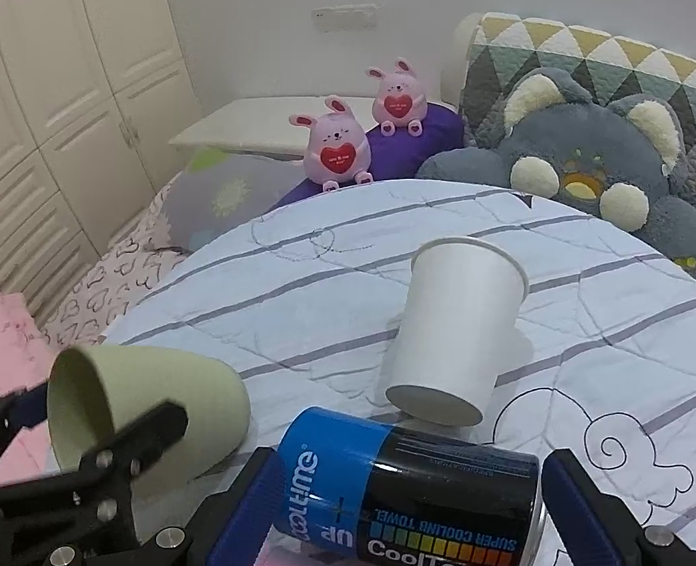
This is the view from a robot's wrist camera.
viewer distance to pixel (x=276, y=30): 129 cm.
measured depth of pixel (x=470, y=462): 14 cm.
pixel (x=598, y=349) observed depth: 22 cm.
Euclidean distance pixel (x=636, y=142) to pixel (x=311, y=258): 65 cm.
